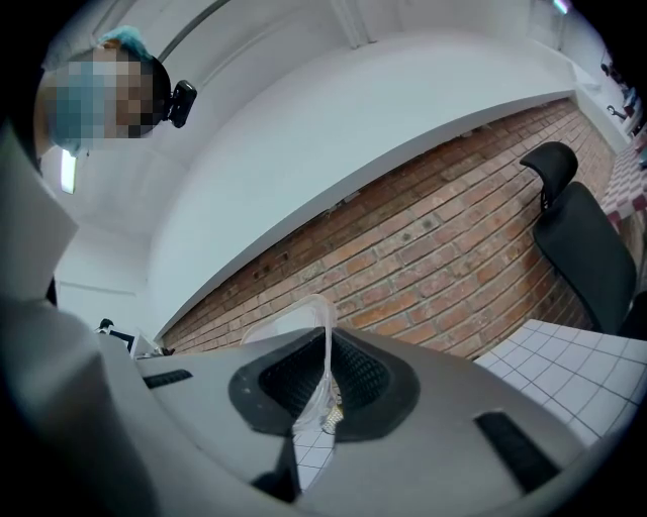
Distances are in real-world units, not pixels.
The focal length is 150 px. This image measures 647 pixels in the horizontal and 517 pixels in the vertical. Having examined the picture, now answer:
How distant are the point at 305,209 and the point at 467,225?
554 mm

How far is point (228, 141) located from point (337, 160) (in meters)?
1.155

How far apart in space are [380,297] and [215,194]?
3.539 ft

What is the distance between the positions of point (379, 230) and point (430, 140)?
0.380 metres

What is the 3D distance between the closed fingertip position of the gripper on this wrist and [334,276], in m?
0.447

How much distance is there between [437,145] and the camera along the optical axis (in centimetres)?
46.6

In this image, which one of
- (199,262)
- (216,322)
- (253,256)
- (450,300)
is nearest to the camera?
(450,300)

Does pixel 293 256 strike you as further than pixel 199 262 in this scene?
No

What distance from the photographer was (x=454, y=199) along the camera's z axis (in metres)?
0.425

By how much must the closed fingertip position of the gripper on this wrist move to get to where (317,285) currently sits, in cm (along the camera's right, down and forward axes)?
(-2.7, 6.0, 46.5)

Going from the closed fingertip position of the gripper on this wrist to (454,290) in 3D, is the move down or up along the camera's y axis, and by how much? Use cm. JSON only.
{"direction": "down", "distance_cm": 5.4}

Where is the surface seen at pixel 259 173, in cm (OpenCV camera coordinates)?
(-32.2, -39.3, 64.2)

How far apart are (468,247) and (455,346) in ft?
1.032

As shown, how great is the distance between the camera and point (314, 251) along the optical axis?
60.2cm

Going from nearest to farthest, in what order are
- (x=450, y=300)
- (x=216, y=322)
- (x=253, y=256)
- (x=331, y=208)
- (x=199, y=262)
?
(x=450, y=300) < (x=331, y=208) < (x=253, y=256) < (x=199, y=262) < (x=216, y=322)

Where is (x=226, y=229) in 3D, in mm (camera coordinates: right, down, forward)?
(-483, -125, 658)

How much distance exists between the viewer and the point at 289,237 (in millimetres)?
665

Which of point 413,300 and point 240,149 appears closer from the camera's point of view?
point 413,300

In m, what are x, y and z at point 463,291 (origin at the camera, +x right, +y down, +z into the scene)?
(0.420, 0.110, 0.372)

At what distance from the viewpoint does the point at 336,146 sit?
48.6cm

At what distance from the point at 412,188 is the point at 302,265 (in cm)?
51.6

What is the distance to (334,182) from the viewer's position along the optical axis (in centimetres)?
45.8

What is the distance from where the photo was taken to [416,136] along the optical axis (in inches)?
14.67

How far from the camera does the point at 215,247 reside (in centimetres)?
67.4

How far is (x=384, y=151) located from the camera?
40.7cm

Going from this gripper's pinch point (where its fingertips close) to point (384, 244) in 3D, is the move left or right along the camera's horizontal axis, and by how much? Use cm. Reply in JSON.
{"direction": "right", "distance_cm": 20.3}

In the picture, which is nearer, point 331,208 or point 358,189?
point 358,189
